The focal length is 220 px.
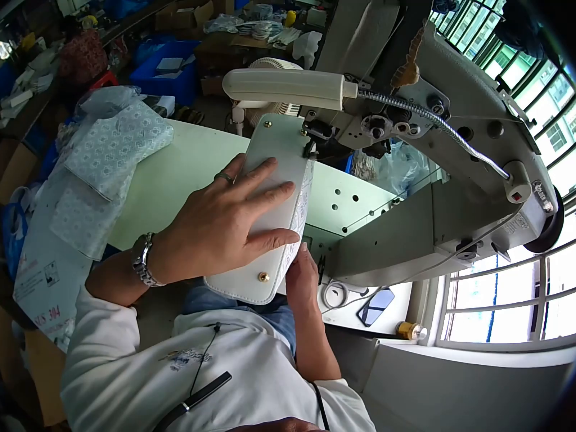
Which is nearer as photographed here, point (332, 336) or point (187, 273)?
point (187, 273)

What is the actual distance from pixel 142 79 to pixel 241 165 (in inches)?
75.12

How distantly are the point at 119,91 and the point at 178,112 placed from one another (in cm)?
66.1

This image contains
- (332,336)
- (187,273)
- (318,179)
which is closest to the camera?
(187,273)

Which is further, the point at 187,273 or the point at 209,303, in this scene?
the point at 209,303

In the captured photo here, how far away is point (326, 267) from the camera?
0.73m

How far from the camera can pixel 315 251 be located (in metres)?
0.75

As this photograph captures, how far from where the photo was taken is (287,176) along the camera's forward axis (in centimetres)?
29.1

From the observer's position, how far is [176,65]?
61.28 inches

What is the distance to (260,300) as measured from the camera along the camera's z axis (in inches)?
9.57

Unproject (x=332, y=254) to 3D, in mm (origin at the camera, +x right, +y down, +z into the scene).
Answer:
(153, 130, 738)

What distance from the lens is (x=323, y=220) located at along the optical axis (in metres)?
0.80

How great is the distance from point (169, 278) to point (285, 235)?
0.14 m

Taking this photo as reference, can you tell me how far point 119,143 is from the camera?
1.782 feet

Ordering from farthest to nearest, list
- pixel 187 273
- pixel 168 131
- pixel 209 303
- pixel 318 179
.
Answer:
pixel 318 179, pixel 168 131, pixel 209 303, pixel 187 273

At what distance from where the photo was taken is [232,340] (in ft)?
1.26

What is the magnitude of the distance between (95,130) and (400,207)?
38.98 inches

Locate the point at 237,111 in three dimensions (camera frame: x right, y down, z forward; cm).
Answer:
(-20.3, -44.1, 84.3)

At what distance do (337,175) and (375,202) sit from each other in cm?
19.3

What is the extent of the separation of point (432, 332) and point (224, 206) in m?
0.83

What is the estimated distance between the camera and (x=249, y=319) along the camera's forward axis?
1.867 feet

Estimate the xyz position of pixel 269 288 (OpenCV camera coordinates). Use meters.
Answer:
(-0.020, 0.084, 0.246)
